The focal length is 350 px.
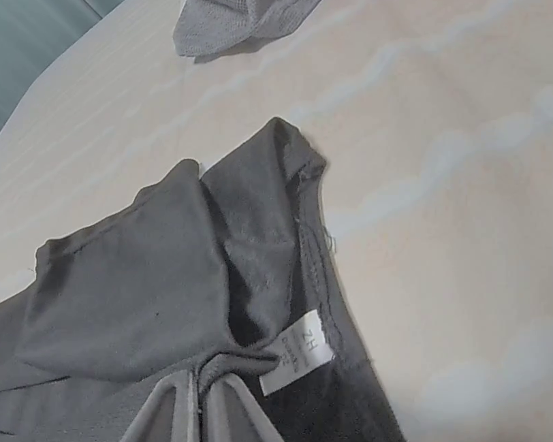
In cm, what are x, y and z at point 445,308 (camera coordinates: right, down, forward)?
(5.5, 2.8, 11.2)

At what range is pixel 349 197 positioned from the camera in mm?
154

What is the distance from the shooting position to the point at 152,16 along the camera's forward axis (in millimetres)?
561

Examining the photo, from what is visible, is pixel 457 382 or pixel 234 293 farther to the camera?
pixel 234 293

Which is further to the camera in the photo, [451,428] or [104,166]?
[104,166]

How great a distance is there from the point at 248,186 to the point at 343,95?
75 millimetres

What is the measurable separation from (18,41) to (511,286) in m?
2.02

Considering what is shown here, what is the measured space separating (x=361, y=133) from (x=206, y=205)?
8.2 cm

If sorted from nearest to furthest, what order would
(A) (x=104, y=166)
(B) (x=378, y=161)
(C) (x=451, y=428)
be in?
1. (C) (x=451, y=428)
2. (B) (x=378, y=161)
3. (A) (x=104, y=166)

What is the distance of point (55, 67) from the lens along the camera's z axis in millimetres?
1012

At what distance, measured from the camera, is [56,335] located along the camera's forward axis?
0.552 ft

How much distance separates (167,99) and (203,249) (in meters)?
0.20

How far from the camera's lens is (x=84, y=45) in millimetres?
897

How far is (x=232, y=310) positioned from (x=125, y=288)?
66 mm

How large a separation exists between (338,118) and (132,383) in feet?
0.53

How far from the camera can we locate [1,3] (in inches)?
44.85

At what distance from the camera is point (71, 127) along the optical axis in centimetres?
42.9

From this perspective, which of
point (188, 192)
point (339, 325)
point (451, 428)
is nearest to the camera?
point (451, 428)

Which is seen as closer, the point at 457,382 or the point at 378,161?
the point at 457,382

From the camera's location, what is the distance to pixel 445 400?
0.10 meters

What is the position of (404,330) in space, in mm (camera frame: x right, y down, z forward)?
(43, 36, 115)

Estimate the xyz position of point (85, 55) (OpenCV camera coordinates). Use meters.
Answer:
(-0.473, -0.426, 0.752)

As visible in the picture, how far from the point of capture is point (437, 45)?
172 mm
